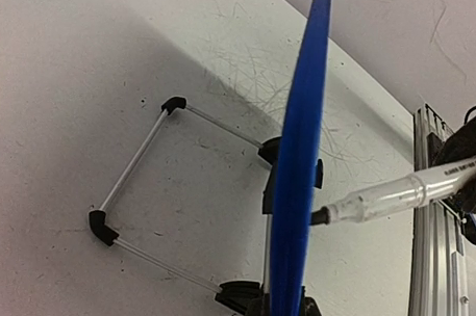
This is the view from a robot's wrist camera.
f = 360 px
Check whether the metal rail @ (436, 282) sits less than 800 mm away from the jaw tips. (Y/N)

Y

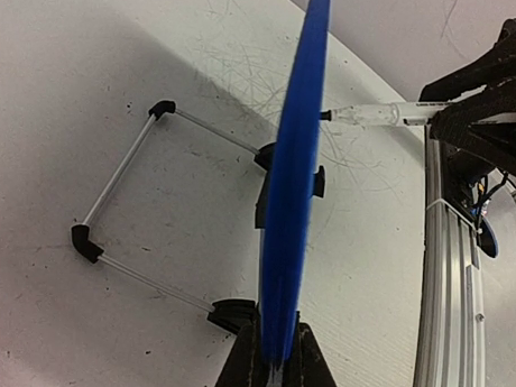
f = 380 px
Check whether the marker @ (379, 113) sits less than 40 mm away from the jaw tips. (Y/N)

N

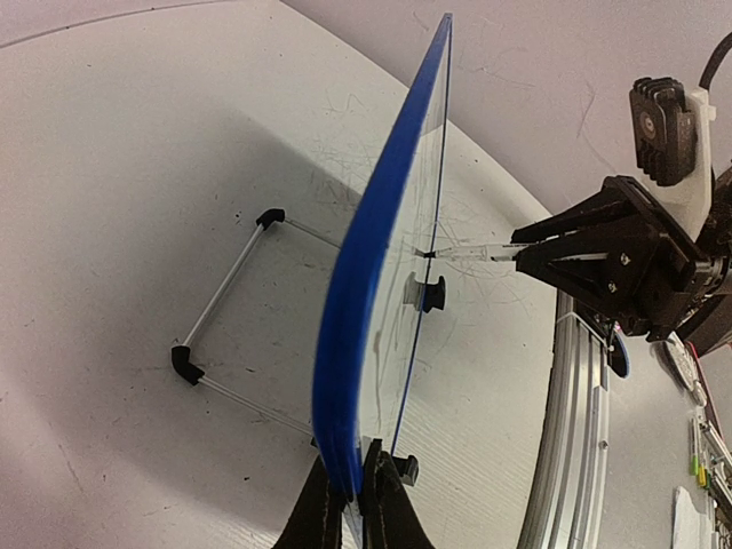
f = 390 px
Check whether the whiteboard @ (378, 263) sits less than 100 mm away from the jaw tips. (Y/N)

Y

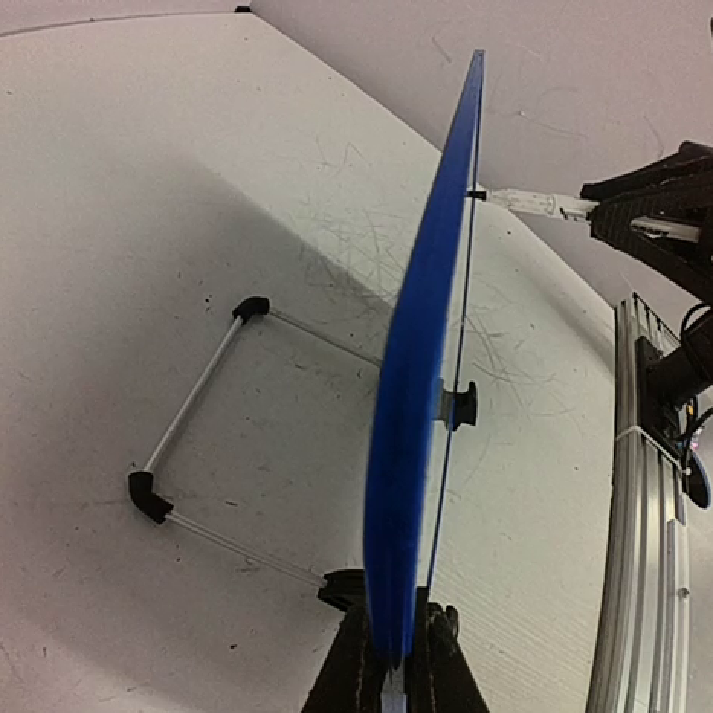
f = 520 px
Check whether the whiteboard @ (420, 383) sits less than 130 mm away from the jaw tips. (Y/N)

Y

